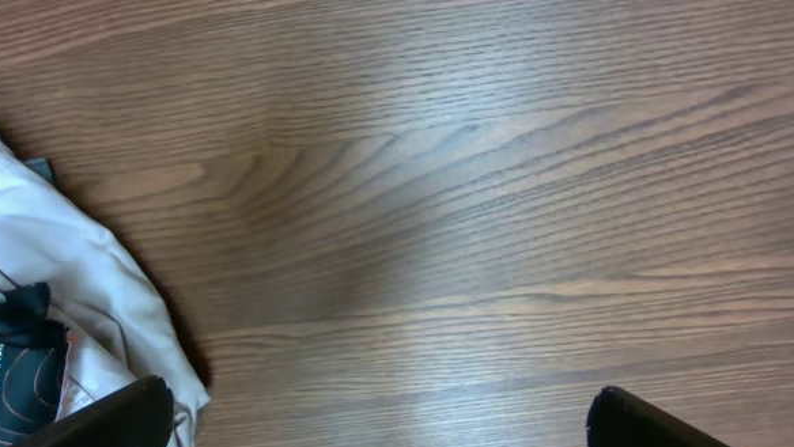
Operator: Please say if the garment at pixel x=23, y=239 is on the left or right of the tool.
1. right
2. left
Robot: 2
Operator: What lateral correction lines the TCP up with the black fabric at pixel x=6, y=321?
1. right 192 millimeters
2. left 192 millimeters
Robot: 2
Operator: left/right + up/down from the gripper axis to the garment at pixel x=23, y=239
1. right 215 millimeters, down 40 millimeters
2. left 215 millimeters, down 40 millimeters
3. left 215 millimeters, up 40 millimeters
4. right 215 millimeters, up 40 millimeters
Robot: 2
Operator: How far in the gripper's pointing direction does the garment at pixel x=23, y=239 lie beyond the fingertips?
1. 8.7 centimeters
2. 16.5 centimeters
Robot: 2
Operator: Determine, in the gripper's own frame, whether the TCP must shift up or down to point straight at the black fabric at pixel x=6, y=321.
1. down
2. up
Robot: 1
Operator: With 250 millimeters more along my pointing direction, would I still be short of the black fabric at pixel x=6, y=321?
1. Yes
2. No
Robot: 2
